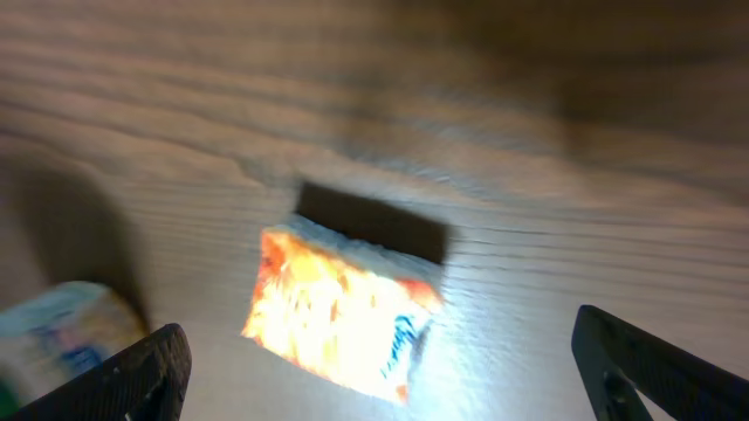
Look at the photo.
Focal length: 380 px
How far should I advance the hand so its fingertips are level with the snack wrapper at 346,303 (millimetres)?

42

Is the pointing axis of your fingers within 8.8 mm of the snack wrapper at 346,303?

no

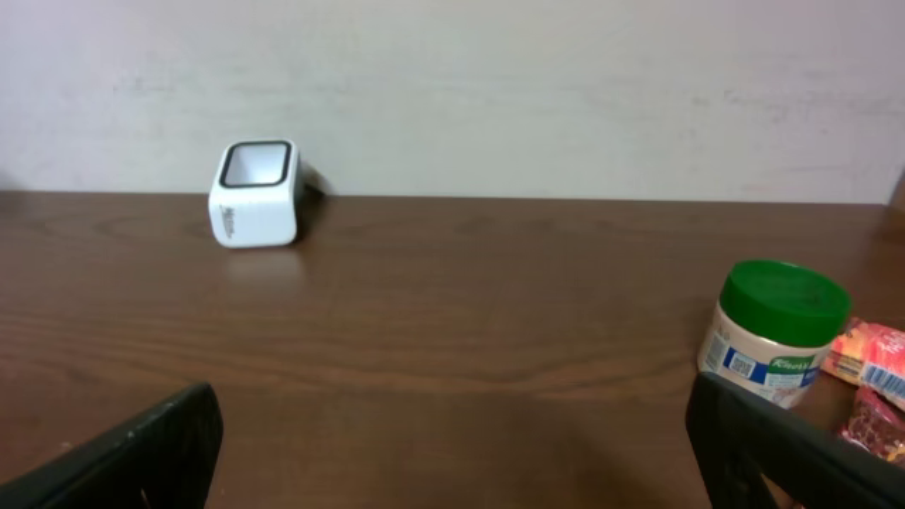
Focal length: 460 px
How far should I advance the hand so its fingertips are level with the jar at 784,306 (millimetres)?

166

